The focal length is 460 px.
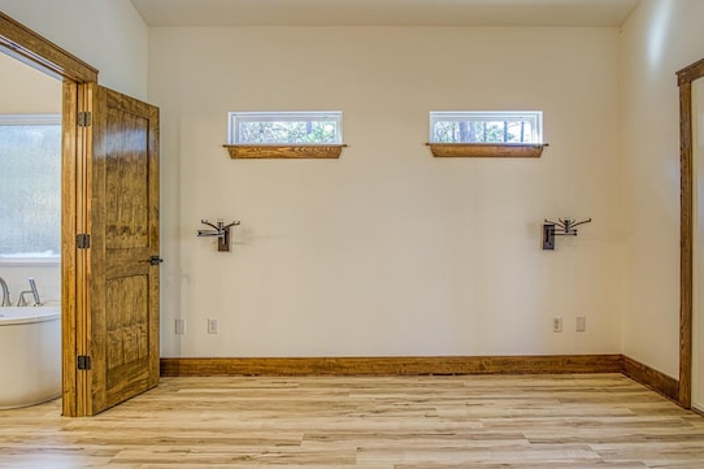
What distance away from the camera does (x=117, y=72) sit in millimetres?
3339

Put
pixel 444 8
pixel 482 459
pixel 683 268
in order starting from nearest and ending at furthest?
pixel 482 459
pixel 683 268
pixel 444 8

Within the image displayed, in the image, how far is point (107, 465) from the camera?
2.32 m

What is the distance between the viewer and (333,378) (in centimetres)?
356

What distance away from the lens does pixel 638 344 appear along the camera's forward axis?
11.0ft

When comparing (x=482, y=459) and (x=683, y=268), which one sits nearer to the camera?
(x=482, y=459)

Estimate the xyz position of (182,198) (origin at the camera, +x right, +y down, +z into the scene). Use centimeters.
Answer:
(-134, -29, 371)

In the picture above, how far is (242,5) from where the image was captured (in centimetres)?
342

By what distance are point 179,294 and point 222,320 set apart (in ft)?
1.31

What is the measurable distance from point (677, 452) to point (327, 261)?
97.4 inches

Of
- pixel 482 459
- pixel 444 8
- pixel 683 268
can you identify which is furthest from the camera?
pixel 444 8

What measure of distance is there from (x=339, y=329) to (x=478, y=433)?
4.61ft

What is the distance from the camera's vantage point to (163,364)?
372cm

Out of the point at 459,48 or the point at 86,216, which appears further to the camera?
the point at 459,48

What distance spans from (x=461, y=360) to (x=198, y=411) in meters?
1.93

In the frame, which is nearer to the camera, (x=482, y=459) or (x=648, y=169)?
(x=482, y=459)

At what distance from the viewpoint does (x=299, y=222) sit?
3662 mm

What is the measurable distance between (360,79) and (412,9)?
0.64m

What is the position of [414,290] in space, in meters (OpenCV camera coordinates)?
(0.50, 0.44, 3.62)

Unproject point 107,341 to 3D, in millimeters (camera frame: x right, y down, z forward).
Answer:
(-1563, 680, 3050)

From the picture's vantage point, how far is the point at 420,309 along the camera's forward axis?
362 cm

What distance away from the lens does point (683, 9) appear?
2835mm

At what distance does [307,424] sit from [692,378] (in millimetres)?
2410
